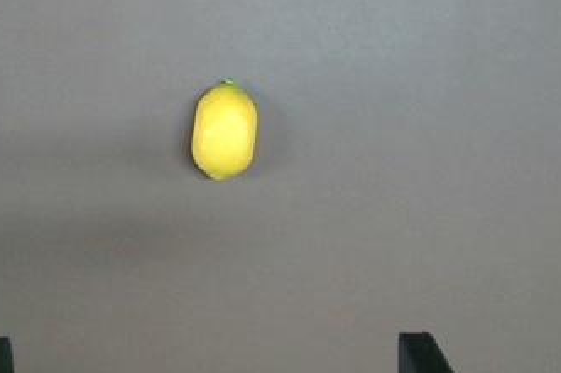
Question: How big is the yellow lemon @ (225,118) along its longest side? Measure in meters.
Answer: 0.09 meters

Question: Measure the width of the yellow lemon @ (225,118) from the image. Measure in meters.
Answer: 0.05 meters

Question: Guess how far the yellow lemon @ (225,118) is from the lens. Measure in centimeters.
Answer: 58 centimeters

